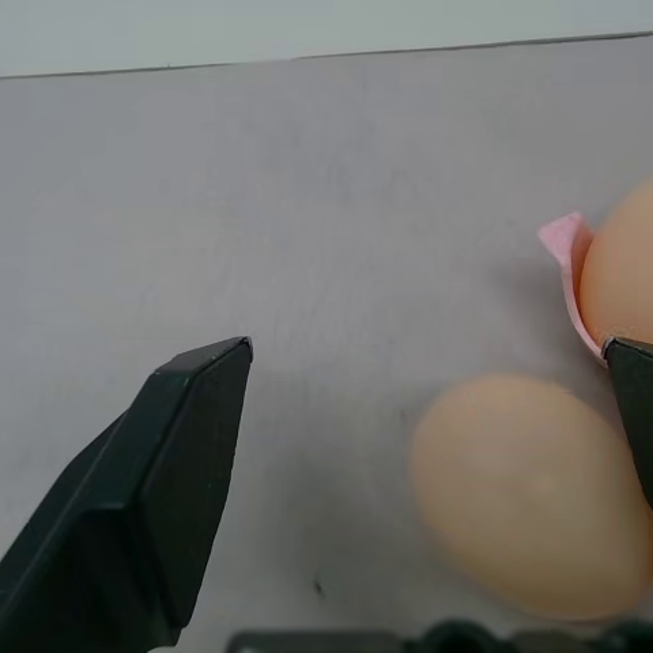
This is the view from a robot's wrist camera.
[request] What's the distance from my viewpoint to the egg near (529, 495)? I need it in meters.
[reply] 0.084 metres
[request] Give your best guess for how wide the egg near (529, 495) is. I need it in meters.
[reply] 0.036 metres
